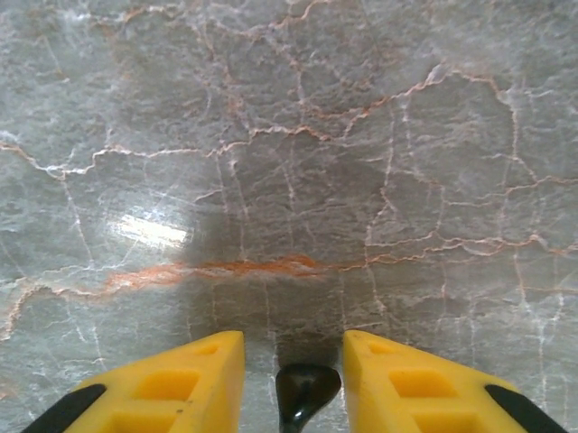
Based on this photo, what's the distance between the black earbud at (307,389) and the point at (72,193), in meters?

~0.072 m

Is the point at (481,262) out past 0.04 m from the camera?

Yes.

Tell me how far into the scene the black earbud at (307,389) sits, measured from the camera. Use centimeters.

The black earbud at (307,389) sits about 8.5 cm away.

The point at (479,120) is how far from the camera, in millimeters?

71 mm.

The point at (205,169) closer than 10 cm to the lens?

Yes.

